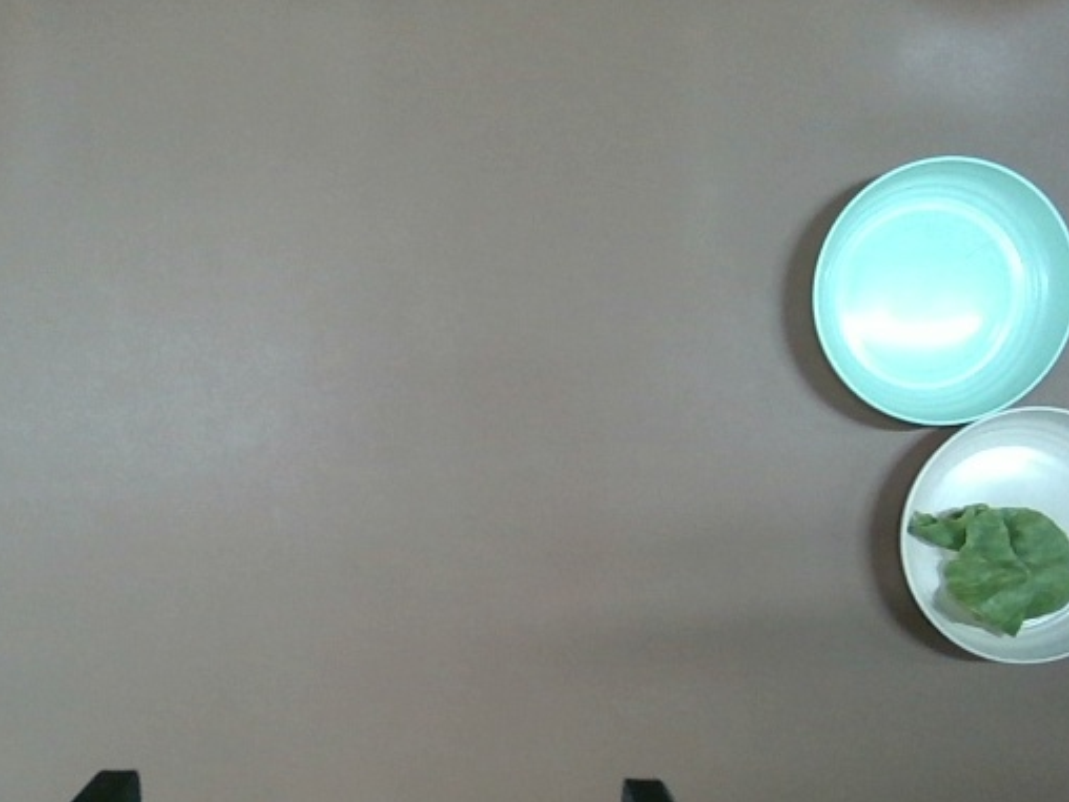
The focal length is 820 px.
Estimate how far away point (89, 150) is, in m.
0.628
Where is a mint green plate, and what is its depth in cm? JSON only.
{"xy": [943, 302], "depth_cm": 62.6}
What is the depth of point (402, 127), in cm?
62.5
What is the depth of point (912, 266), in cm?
62.4
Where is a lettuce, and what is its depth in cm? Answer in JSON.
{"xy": [1013, 573], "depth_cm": 61.6}
